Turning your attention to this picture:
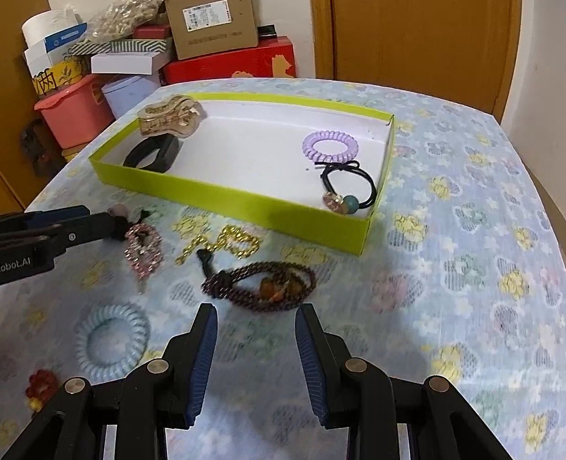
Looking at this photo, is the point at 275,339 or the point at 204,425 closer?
the point at 204,425

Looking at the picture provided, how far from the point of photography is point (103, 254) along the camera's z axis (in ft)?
0.630

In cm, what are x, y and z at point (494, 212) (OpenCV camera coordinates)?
(18.8, -1.8, 19.6)

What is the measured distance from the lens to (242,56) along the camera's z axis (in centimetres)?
70.9

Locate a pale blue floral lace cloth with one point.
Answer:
(462, 255)

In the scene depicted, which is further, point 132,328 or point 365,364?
point 132,328

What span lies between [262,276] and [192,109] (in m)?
0.235

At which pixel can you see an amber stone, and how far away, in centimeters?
(277, 290), 15.8 centimeters

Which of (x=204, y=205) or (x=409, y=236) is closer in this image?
(x=409, y=236)

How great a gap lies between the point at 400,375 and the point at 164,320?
5.50 inches

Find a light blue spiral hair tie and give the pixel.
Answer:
(113,338)

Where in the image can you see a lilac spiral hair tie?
[332, 148]

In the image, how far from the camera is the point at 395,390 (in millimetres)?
70

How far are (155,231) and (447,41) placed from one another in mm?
1154

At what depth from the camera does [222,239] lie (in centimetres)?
19.4

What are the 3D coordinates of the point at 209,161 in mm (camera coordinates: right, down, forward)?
(-69, -67, 258)

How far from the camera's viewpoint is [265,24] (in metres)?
0.767

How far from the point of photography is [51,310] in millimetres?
157

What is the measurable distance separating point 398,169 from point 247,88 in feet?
0.880

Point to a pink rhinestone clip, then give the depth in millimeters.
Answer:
[144,246], 190 millimeters

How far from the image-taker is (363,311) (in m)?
0.152

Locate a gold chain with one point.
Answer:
(224, 246)

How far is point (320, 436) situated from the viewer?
0.109 m
